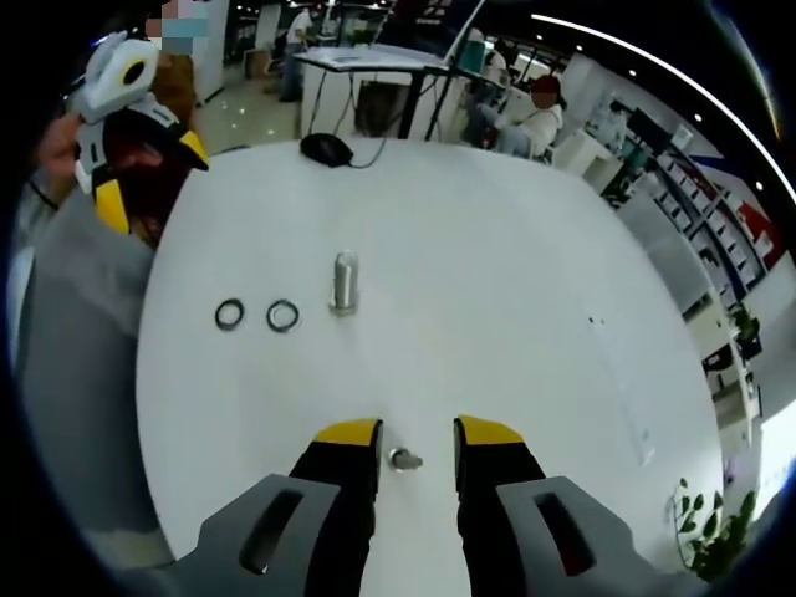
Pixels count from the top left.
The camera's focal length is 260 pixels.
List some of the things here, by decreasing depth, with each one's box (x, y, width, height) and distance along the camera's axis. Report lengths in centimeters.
1. white desk: [552, 128, 70, 65]; 223.8 cm
2. black computer mouse: [300, 133, 53, 35]; 37.5 cm
3. white desk: [137, 141, 584, 456]; 24.7 cm
4. silver metal cylinder: [331, 251, 28, 64]; 21.9 cm
5. silver metal cylinder: [388, 448, 35, 23]; 18.0 cm

